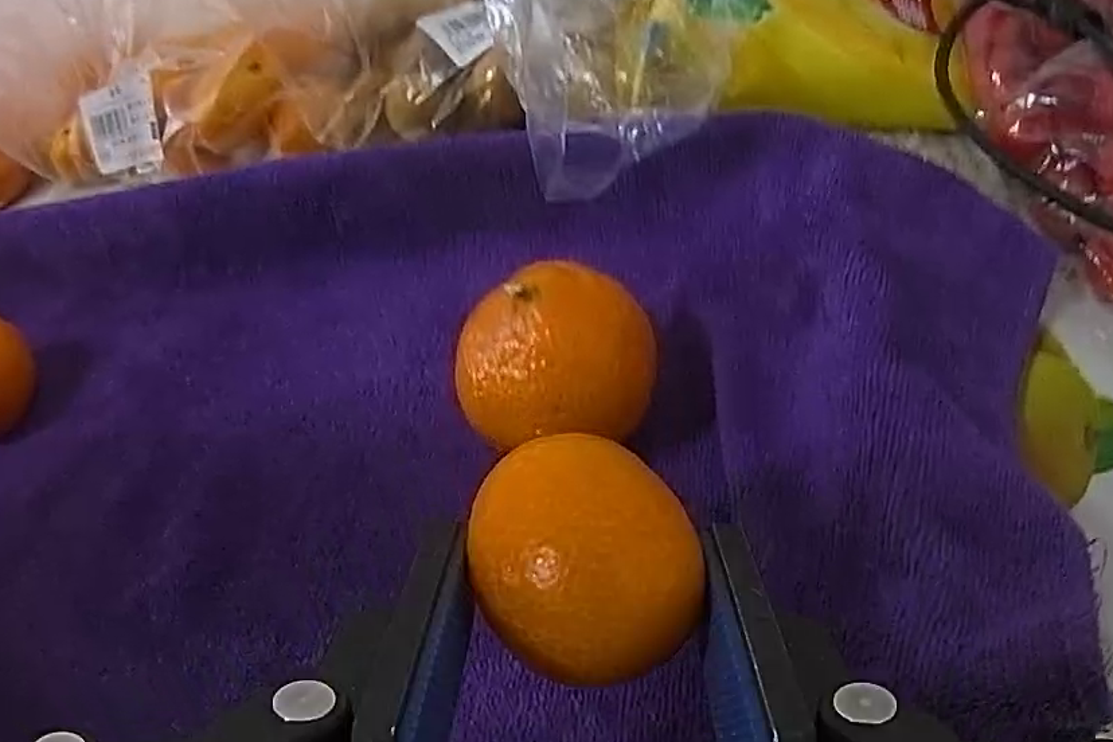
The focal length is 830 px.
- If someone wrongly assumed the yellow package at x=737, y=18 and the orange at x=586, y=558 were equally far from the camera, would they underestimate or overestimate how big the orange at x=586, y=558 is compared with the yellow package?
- overestimate
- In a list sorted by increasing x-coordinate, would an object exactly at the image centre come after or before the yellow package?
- before
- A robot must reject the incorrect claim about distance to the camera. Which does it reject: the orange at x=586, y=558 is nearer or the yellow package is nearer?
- the yellow package is nearer
